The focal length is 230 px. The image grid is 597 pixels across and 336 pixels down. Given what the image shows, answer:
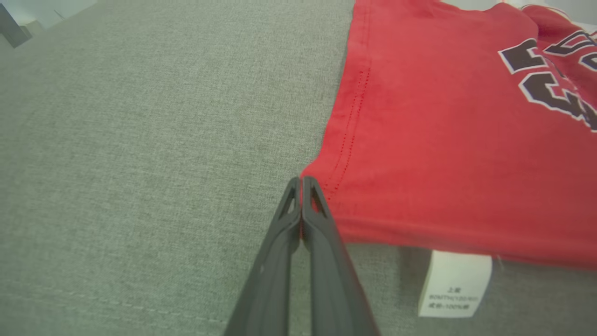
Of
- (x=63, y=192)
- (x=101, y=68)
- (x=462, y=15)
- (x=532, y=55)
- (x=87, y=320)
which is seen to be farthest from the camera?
(x=462, y=15)

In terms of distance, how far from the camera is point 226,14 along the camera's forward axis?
0.723ft

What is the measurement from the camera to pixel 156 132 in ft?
0.449

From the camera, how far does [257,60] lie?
17.6cm

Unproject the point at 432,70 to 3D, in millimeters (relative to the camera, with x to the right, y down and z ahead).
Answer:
(113, -92, 190)

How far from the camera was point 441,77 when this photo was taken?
186mm

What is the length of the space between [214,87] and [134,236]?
10.7 cm

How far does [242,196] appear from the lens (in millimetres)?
123

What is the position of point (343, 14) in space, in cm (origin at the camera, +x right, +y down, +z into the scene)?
(4.6, -17.7, 23.9)

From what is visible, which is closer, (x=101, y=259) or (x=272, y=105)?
(x=101, y=259)

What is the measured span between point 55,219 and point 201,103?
0.101 meters

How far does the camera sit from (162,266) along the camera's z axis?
0.106 m

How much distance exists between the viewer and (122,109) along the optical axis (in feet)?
0.469

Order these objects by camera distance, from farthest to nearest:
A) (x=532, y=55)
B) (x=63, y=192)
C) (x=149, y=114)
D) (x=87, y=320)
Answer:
(x=532, y=55)
(x=149, y=114)
(x=63, y=192)
(x=87, y=320)

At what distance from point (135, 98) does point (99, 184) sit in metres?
0.064

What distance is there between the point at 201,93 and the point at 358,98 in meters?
0.112

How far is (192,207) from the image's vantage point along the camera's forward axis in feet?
0.389

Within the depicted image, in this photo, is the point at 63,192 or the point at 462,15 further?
the point at 462,15

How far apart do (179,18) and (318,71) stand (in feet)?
0.509

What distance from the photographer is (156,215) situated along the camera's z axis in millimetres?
115

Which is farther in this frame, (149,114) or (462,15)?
(462,15)

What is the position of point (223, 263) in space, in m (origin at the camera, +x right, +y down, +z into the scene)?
(-0.037, 0.041, 0.108)

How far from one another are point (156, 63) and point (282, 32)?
0.109m
